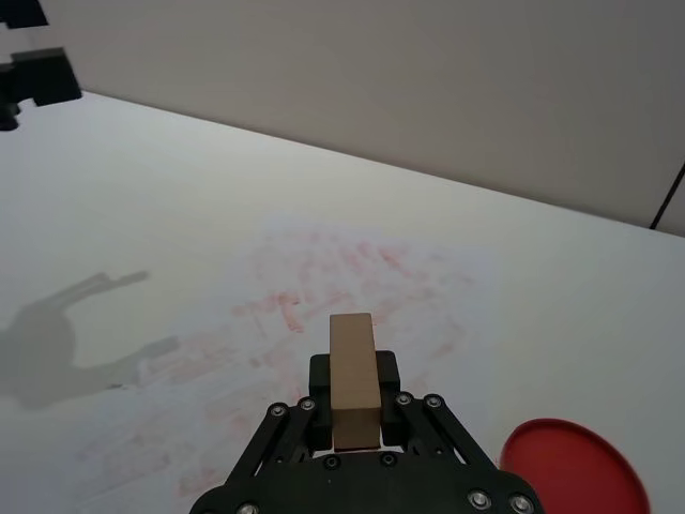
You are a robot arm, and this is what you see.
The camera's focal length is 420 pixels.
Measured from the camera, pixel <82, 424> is 21.5 cm away.
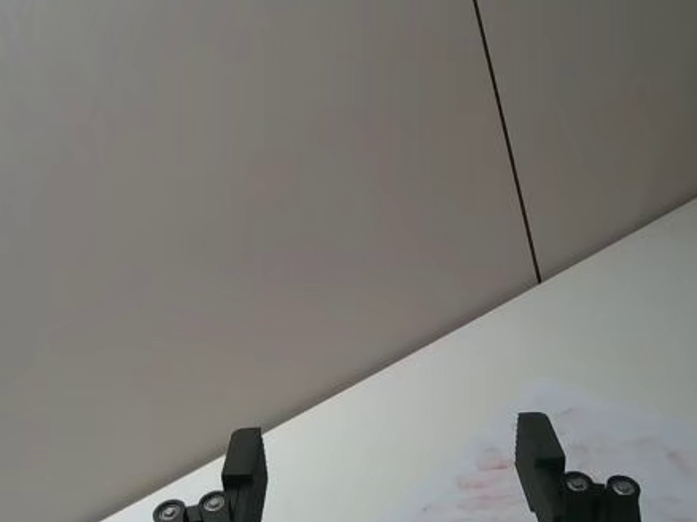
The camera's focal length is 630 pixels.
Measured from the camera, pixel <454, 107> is 55.3 cm away.
